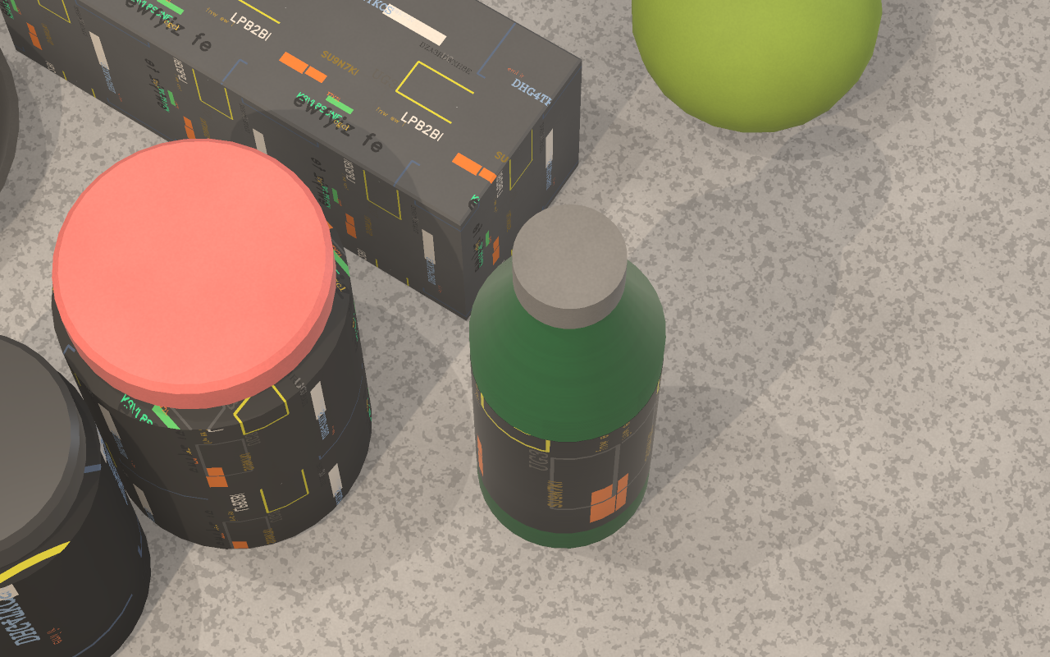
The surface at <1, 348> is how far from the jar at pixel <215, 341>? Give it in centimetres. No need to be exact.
6
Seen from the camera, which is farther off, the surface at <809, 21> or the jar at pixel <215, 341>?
surface at <809, 21>
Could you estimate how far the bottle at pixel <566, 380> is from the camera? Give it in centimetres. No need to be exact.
67
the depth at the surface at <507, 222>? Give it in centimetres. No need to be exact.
80
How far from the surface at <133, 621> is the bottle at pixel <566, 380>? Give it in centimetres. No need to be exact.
18
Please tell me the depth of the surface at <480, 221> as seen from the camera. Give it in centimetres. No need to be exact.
77
